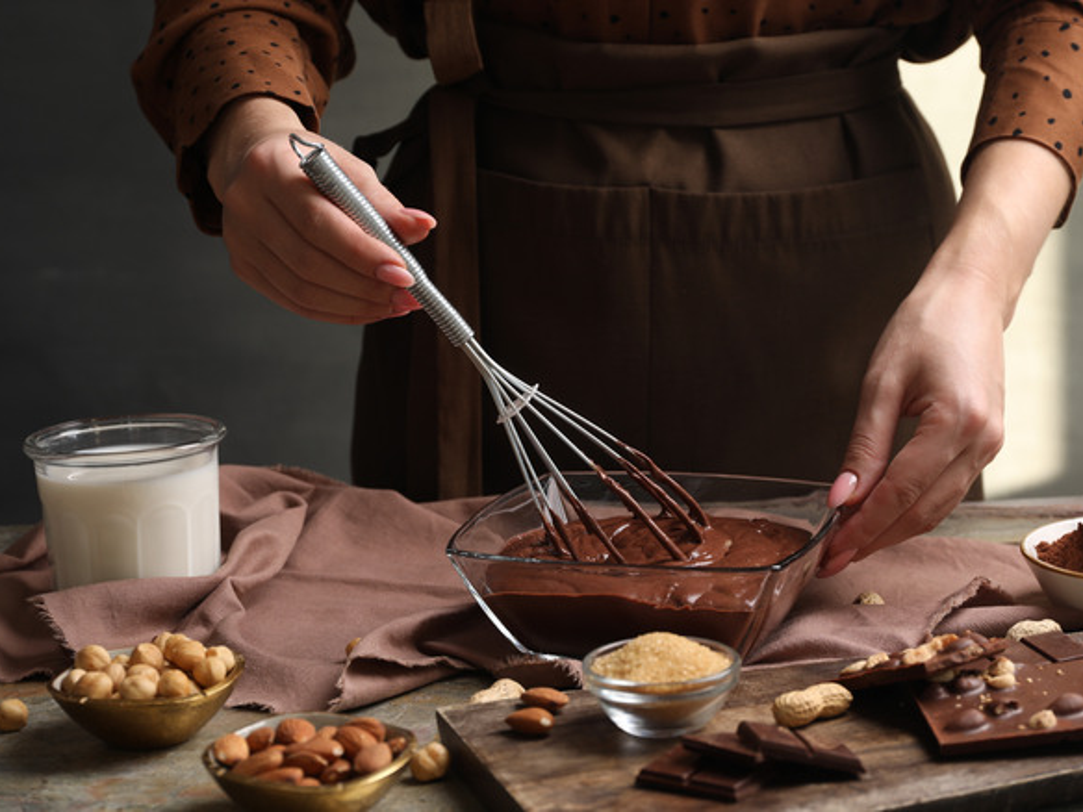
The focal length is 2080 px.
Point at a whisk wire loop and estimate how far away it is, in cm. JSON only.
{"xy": [522, 397], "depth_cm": 93.5}
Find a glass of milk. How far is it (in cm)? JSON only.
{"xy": [130, 497], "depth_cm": 96.5}
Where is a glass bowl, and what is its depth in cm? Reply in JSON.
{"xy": [637, 588], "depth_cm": 87.7}
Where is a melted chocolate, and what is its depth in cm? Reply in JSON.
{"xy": [649, 590], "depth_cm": 87.7}
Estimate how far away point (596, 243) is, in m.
1.158
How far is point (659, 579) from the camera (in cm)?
87.2
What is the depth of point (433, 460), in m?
1.204
